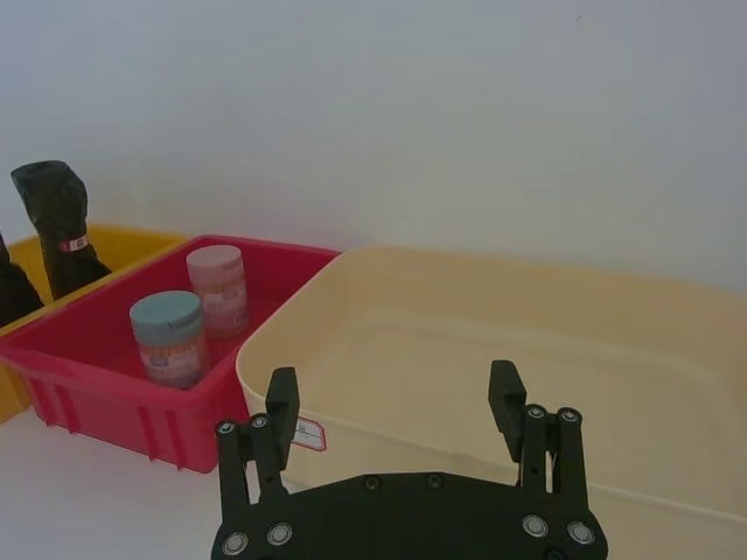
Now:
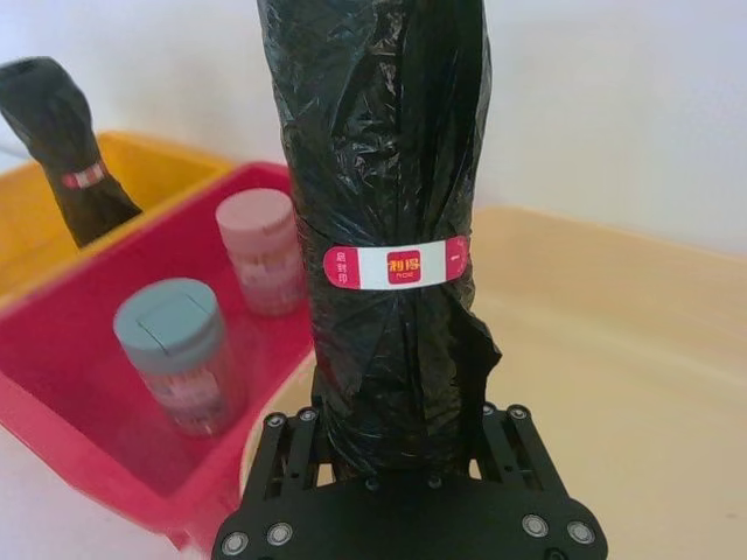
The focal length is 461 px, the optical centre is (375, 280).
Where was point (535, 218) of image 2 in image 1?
[404, 251]
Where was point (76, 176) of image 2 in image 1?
[70, 243]
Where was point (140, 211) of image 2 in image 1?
[112, 274]
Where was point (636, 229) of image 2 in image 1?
[466, 252]
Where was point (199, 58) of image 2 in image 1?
[162, 165]
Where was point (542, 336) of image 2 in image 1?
[421, 332]
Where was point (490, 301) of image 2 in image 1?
[384, 315]
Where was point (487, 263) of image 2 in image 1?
[379, 287]
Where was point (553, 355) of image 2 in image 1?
[429, 341]
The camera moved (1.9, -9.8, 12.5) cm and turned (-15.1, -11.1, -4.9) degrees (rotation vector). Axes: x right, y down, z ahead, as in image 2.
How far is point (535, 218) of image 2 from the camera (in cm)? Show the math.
In image 1: (404, 251)
Lens distortion: small
Without the rotation = (404, 251) rotated by (15.1, 11.1, 4.9) degrees = (509, 128)
Parallax in y = 128 - 218 = -90 px
Pixels from centre = 128 - 280 = -152 px
Depth = (focal length * move down - pixels from centre * move ahead) / parallax = (461 * (-9.8) - (-152) * 12.5) / (-90) = (-4517.8 - (-1900)) / (-90) = -2617.8 / (-90) = 29.1 cm
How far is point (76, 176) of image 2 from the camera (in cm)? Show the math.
In image 1: (70, 243)
Lens distortion: small
Without the rotation = (70, 243) rotated by (15.1, 11.1, 4.9) degrees = (180, 103)
Parallax in x = 180 - 76 = 104 px
Pixels from centre = 180 - 375 = -195 px
Depth = (focal length * move right - pixels from centre * move ahead) / parallax = (461 * 1.9 - (-195) * 12.5) / 104 = (875.9 - (-2437.5)) / 104 = 3313.4 / 104 = 31.9 cm
